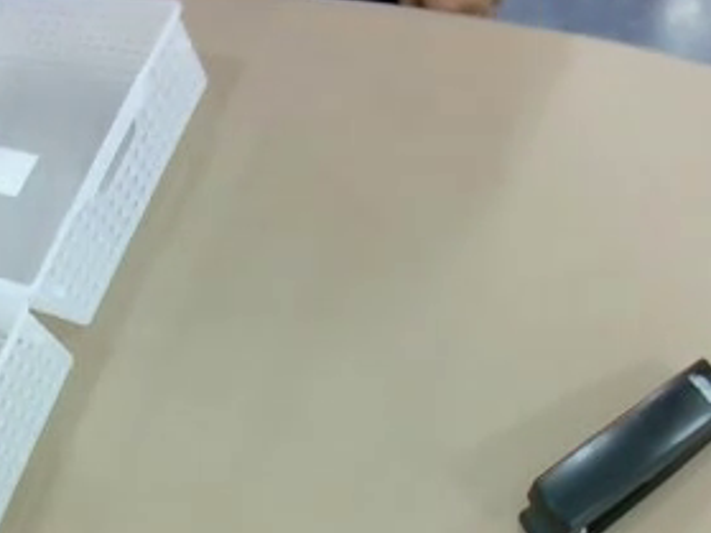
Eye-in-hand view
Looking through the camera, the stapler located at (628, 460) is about 40.0 centimeters away.
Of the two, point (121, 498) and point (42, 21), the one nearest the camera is point (121, 498).
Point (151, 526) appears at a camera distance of 49.4 centimeters.
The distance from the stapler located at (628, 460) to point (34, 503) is 34.4 centimeters.
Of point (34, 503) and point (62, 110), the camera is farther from point (62, 110).
